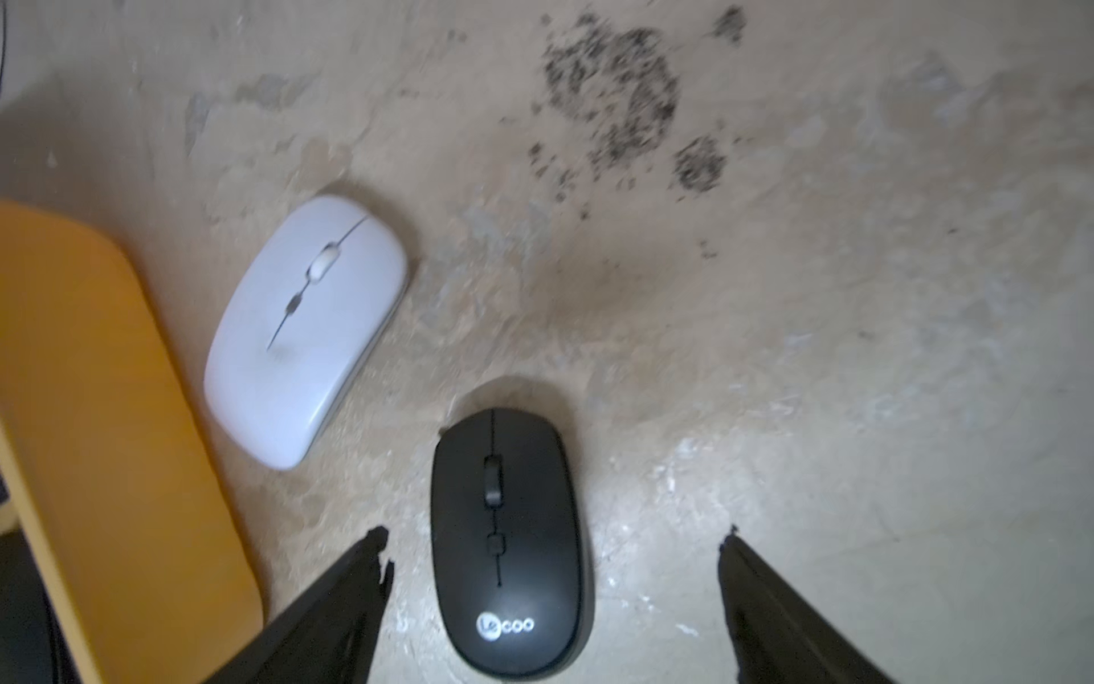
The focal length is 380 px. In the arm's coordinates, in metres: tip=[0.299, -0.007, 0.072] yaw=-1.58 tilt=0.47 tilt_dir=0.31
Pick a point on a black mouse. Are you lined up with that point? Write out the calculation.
Black mouse: at (514, 602)
Going straight down, the gripper lands at: (565, 488)
Gap right in the picture ≈ -0.017 m
Gap up in the picture ≈ -0.036 m
Picture right, in the arm's axes = (cos(yaw), sin(yaw)) = (cos(-1.58), sin(-1.58)) = (-0.009, -1.000)
Picture up, in the arm's axes = (-sin(yaw), cos(yaw)) = (1.000, -0.009)
Move = gap right × picture right + gap up × picture up = -0.017 × (-0.009, -1.000) + (-0.036) × (1.000, -0.009) = (-0.036, 0.017) m
Goal = tip + move = (0.299, -0.007) + (-0.036, 0.017) = (0.263, 0.010) m
Length of the move = √((-0.036)² + 0.017²) = 0.040 m
Lined up (within 0.02 m)? 0.040 ≥ 0.02, so no
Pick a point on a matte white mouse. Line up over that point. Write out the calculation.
Matte white mouse: at (321, 288)
Going straight down, the gripper lands at: (565, 488)
Gap right in the picture ≈ -0.093 m
Gap up in the picture ≈ 0.068 m
Picture right, in the arm's axes = (cos(yaw), sin(yaw)) = (cos(-1.58), sin(-1.58)) = (-0.009, -1.000)
Picture up, in the arm's axes = (-sin(yaw), cos(yaw)) = (1.000, -0.009)
Move = gap right × picture right + gap up × picture up = -0.093 × (-0.009, -1.000) + 0.068 × (1.000, -0.009) = (0.069, 0.092) m
Goal = tip + move = (0.299, -0.007) + (0.069, 0.092) = (0.368, 0.085) m
Length of the move = √(0.069² + 0.092²) = 0.115 m
Lined up already (within 0.02 m)? 0.115 ≥ 0.02, so no
